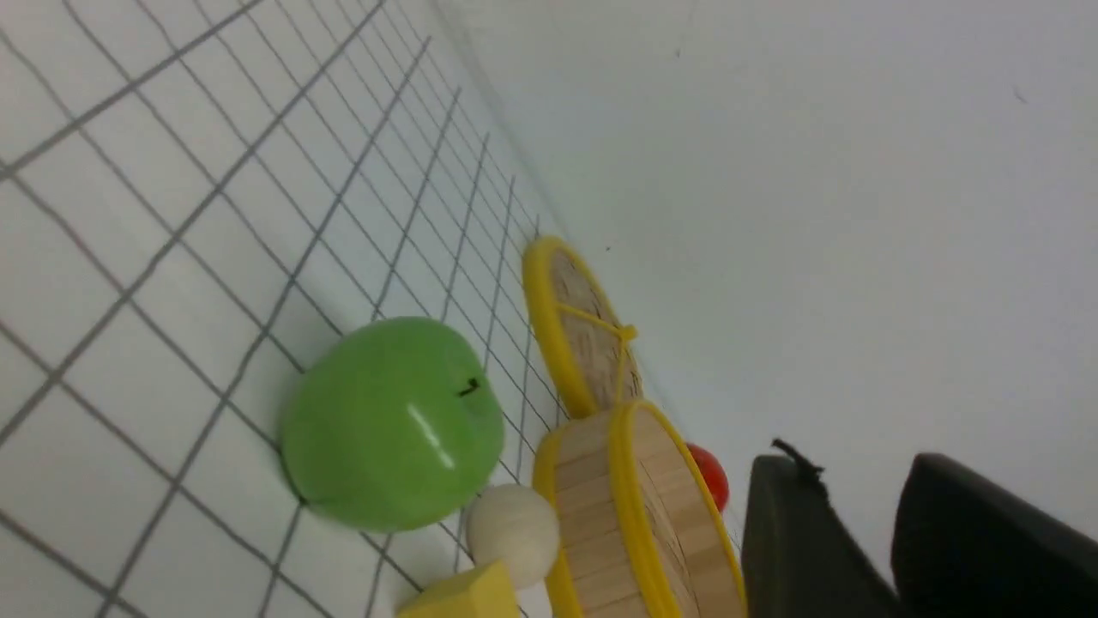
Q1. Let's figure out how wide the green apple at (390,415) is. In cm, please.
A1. 7.9 cm

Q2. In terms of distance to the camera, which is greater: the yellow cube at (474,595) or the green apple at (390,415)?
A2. The yellow cube

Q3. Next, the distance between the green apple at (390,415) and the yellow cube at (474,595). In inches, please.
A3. 3.6 in

